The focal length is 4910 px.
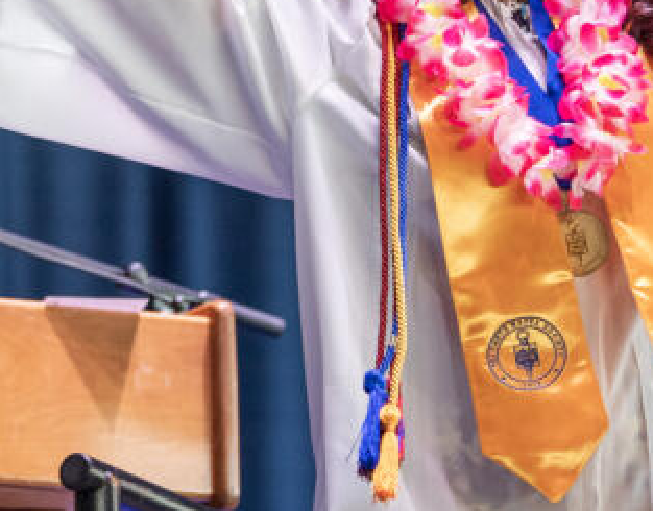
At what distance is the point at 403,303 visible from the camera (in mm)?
4543

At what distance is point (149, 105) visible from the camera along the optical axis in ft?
15.9

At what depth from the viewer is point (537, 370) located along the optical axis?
14.8 feet

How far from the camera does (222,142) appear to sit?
4.88m

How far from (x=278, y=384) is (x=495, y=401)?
5.04 metres

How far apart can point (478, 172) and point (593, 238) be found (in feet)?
0.52

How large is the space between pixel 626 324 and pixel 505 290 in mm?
202

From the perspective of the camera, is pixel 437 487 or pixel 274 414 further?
pixel 274 414

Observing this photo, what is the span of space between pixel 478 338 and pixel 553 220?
190mm

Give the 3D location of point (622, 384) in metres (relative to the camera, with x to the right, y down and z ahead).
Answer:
(0.28, 0.12, 4.68)

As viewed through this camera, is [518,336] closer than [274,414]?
Yes

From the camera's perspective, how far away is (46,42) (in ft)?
15.7

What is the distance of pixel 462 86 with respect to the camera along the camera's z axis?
186 inches

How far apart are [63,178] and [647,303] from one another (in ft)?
16.9

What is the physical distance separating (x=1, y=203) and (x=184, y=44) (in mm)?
4809

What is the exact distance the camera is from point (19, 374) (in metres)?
4.94

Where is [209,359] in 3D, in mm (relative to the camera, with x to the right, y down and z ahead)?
(-125, 111, 5247)

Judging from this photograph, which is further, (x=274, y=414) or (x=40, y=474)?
(x=274, y=414)

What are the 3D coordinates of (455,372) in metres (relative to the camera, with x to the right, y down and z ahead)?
(0.12, 0.11, 4.64)

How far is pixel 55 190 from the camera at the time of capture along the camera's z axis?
9.62 metres

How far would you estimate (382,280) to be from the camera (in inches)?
180
